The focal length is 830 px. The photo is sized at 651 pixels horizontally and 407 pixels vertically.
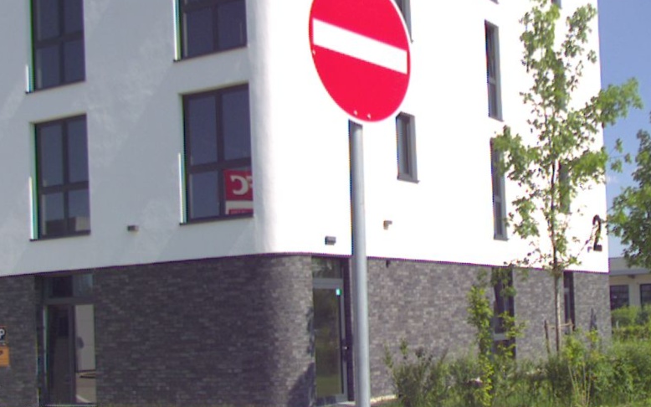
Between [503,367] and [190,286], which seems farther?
[190,286]

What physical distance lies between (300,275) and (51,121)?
6906mm

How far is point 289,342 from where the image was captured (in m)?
15.4

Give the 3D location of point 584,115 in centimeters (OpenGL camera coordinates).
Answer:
(435, 142, -1392)

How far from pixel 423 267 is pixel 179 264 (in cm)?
562

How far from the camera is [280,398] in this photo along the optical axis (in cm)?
1527

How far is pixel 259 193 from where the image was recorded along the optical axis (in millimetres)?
15888

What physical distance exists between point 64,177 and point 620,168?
38.6ft

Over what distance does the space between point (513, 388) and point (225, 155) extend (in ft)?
24.7

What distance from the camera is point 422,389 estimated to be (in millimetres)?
12981

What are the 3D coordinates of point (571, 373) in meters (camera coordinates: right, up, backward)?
(3.72, -2.48, -12.20)

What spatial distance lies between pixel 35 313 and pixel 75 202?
8.28ft

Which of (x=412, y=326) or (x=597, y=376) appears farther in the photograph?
(x=412, y=326)

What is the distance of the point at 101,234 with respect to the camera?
1773cm

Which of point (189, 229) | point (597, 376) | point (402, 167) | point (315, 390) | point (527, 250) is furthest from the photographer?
point (527, 250)

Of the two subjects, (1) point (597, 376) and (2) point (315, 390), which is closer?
(1) point (597, 376)

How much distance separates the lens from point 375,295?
57.1 ft

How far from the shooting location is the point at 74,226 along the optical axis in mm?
18726

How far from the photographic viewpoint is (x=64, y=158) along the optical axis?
1871 centimetres

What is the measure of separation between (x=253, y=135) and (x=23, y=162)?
606 cm

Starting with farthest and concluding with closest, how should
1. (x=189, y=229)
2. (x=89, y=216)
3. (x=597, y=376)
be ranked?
(x=89, y=216) > (x=189, y=229) > (x=597, y=376)

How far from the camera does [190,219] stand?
17.0m

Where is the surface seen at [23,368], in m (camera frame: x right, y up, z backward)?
(-6.55, -3.53, -18.47)
